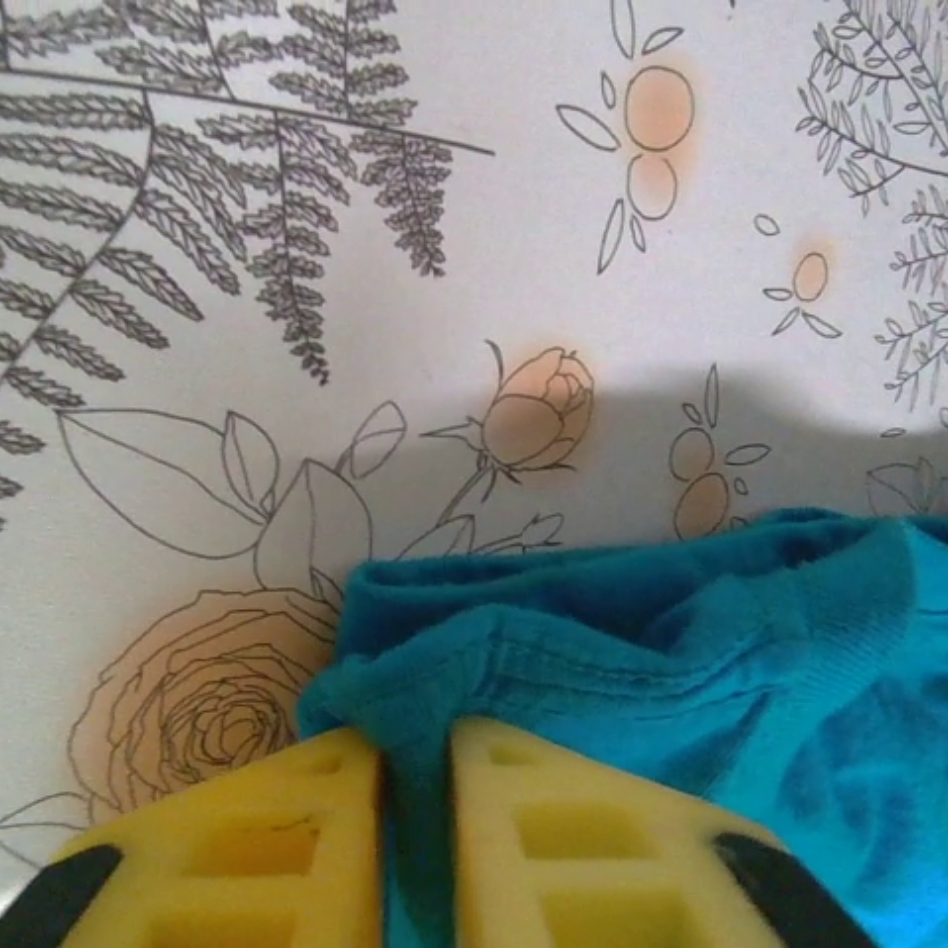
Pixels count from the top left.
Input: How big is the gap between the gripper tips and the blue cloth @ (x=772, y=667)?
1) 2.2 centimeters 2) 5.2 centimeters 3) 3.4 centimeters 4) 1.5 centimeters
Output: 2
